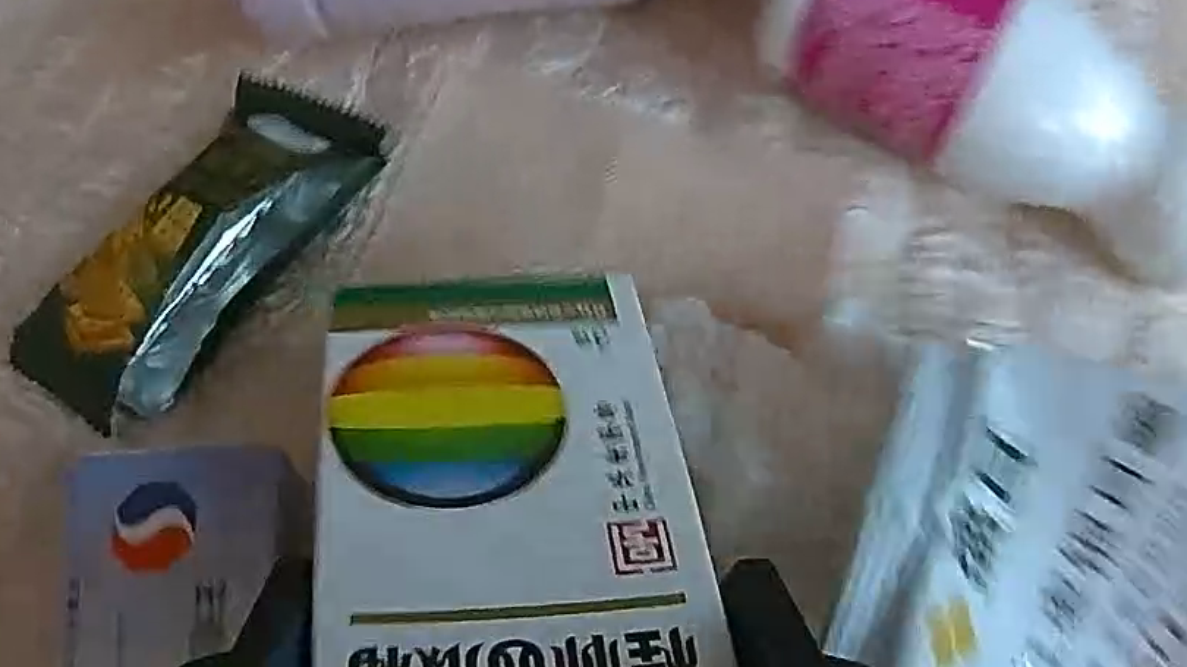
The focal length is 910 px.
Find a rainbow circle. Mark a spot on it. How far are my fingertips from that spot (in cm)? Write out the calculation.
Where the fingertips would meet: pixel (514, 604), depth ≈ 12.9 cm
Rainbow circle: pixel (446, 414), depth ≈ 12.5 cm
Forward = object depth − fingertip depth = 12.5 − 12.9 = -0.4 cm
Right of the fingertips ≈ -1.0 cm
Down from the fingertips ≈ -2.8 cm
Total distance = √(forward² + right² + down²) = √((-0.4)² + (-1.0)² + (-2.8)²) = 3.0 cm
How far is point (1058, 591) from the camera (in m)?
0.108
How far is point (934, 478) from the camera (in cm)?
11.5
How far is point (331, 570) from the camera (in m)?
0.108
